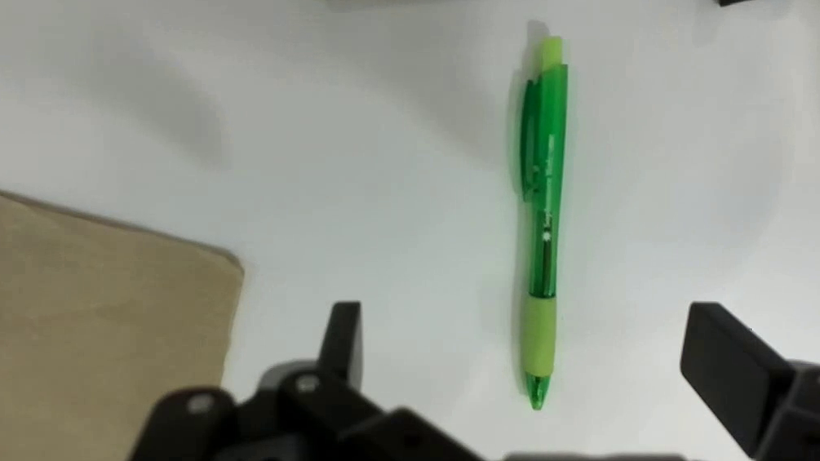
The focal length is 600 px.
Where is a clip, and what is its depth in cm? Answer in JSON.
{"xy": [528, 139], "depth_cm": 20.3}
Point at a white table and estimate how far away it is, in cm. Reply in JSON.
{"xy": [387, 164], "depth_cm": 20.9}
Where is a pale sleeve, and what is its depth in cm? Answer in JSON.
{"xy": [540, 336], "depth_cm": 22.6}
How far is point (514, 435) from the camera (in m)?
0.25
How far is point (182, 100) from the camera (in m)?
0.20
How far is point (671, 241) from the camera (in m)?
0.22
